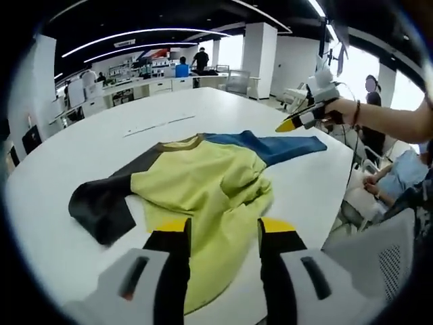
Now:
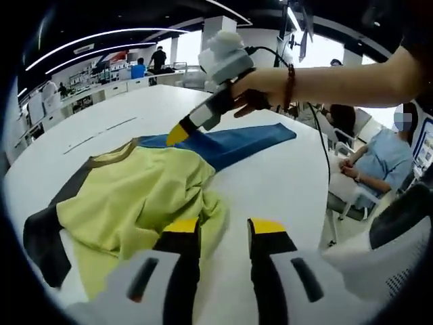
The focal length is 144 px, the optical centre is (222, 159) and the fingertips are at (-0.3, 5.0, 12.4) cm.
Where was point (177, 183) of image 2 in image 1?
[246, 167]
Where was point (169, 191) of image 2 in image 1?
[240, 172]
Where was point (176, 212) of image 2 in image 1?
[243, 187]
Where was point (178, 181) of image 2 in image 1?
[247, 166]
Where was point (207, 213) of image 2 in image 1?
[262, 190]
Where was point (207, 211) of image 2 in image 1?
[262, 189]
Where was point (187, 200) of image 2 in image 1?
[253, 179]
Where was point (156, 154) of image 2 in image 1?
[221, 148]
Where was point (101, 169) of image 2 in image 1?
[173, 153]
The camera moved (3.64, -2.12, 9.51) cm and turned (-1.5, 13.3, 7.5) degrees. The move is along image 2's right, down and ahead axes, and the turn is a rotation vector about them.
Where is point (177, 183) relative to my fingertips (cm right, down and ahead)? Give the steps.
In image 1: (246, 167)
Lens distortion: too large to triangulate
Depth ≈ 17.1 cm
Right of the camera ≈ -5.7 cm
Down from the camera ≈ 2.9 cm
Offset = (right, down, depth) - fingertips = (-5.7, 2.9, 17.1) - (-0.3, 5.0, 12.4) = (-5.4, -2.1, 4.7) cm
If I closed now, would that point be between the fingertips? no
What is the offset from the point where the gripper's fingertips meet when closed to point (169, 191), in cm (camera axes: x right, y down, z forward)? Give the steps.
In image 1: (240, 172)
Lens distortion: too large to triangulate
Depth ≈ 15.8 cm
Right of the camera ≈ -6.3 cm
Down from the camera ≈ 3.7 cm
Offset = (right, down, depth) - fingertips = (-6.3, 3.7, 15.8) - (-0.3, 5.0, 12.4) = (-6.0, -1.3, 3.4) cm
If I closed now, would that point be between the fingertips? no
